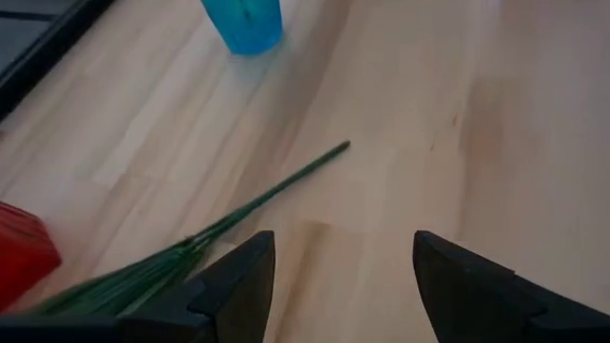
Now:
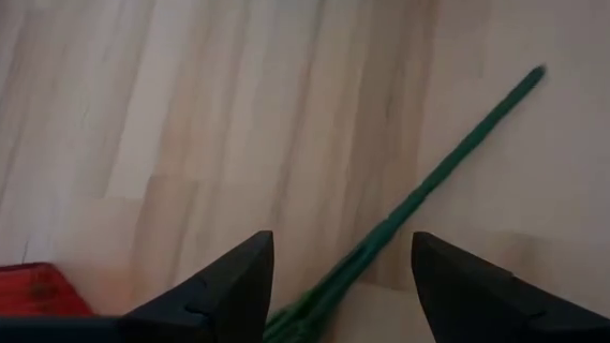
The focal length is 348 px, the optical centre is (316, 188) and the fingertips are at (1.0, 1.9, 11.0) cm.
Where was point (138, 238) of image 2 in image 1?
[102, 209]
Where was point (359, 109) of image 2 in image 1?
[253, 151]
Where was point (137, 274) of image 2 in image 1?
[93, 231]
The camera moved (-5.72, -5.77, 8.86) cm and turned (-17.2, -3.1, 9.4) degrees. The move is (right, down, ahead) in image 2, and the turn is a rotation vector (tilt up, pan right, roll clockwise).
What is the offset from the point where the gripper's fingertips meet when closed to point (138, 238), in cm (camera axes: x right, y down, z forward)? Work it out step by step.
Match in image 1: (102, 209)
Lens distortion: small
Without the rotation = (102, 209) rotated by (17.2, 3.1, -9.4) degrees = (122, 138)
Shift in y = 138 − 238 = -100 px
Pixels from centre = 138 − 188 = -50 px
Depth = (focal length × move down − pixels from centre × move ahead) / shift = (348 × (-5.77) − (-50) × 8.86) / (-100) = (-2007.96 − (-443)) / (-100) = -1564.96 / (-100) = 15.6 cm
Right of the camera = (x − centre x) × depth / focal length = (138 − 316) × 15.6 / 348 = -8.0 cm
Down from the camera = (y − centre y) × depth / focal length = (238 − 188) × 15.6 / 348 = 2.2 cm
From the fingertips = (right, down, depth) − fingertips = (-8.0, 2.2, 15.6) − (1.0, 1.9, 11.0) = (-9.0, 0.3, 4.6) cm
Between the fingers? no
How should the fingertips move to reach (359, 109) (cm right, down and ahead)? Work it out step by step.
Match in image 1: (253, 151)
Lens distortion: small
Without the rotation = (253, 151) rotated by (17.2, 3.1, -9.4) degrees = (254, 50)
Shift in x = 254 − 359 = -105 px
Pixels from centre = 254 − 316 = -62 px
Depth = (focal length × move right − pixels from centre × move ahead) / shift = (348 × (-5.72) − (-62) × 8.86) / (-105) = (-1990.56 − (-549.32)) / (-105) = -1441.24 / (-105) = 13.7 cm
Right of the camera = (x − centre x) × depth / focal length = (359 − 316) × 13.7 / 348 = 1.7 cm
Down from the camera = (y − centre y) × depth / focal length = (109 − 188) × 13.7 / 348 = -3.1 cm
From the fingertips = (right, down, depth) − fingertips = (1.7, -3.1, 13.7) − (1.0, 1.9, 11.0) = (0.7, -5.0, 2.7) cm
Between the fingers? no
